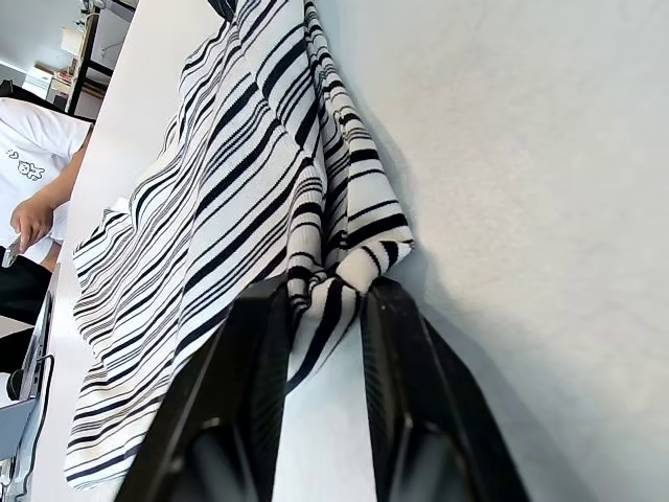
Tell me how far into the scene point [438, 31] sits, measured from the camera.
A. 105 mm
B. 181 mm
A.
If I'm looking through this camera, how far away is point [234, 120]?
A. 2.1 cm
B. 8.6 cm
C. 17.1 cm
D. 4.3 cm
C.
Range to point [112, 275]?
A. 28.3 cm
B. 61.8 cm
A.
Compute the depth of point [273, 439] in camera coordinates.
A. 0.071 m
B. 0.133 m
A.
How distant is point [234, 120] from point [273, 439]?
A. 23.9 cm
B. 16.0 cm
B.
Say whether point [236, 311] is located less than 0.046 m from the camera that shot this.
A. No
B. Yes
A.
